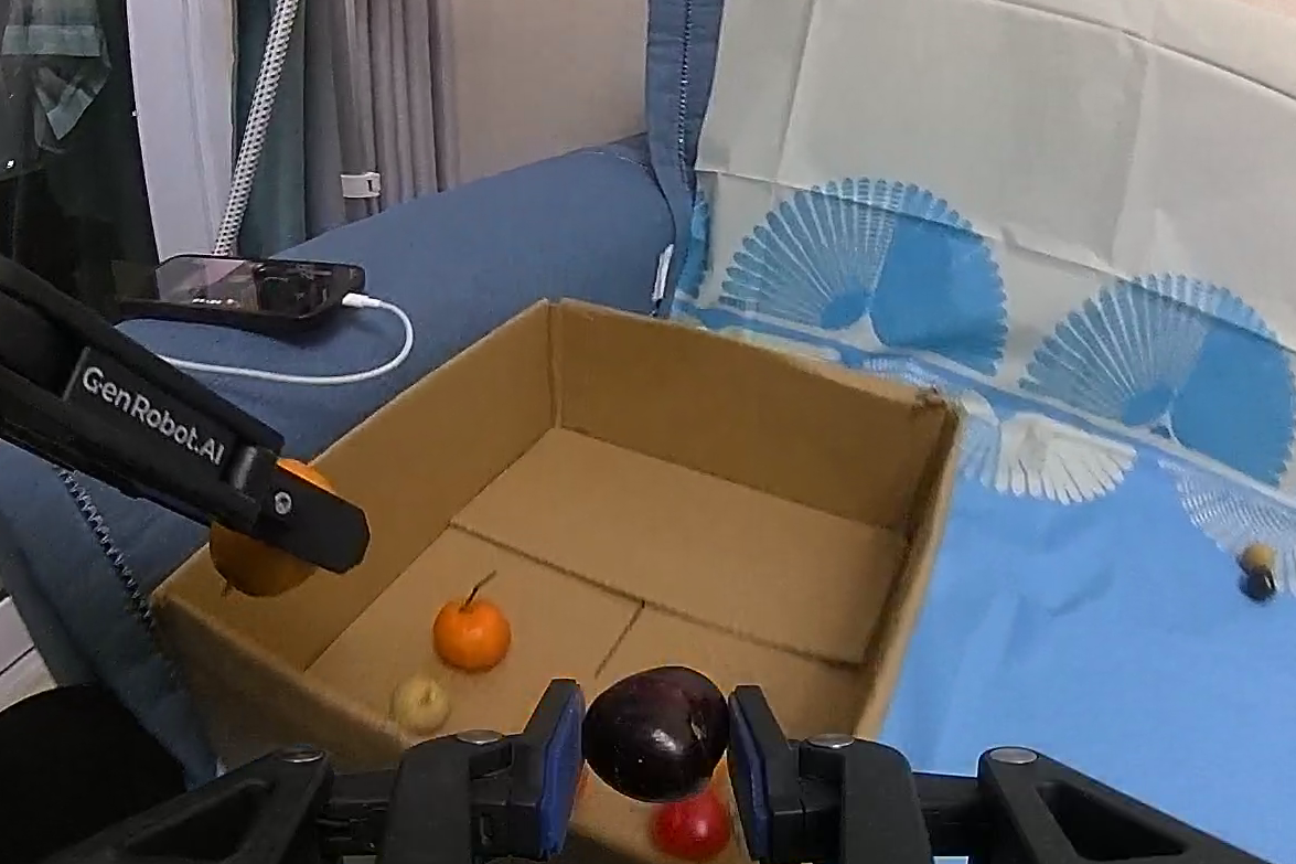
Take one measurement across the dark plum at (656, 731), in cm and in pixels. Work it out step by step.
Real size ≈ 2.4 cm
Opposite edges: (656, 668), (656, 804)
Size in pixels = 804 − 668 = 136 px
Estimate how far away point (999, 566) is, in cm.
54.2
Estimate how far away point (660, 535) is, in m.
0.510
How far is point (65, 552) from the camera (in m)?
0.310
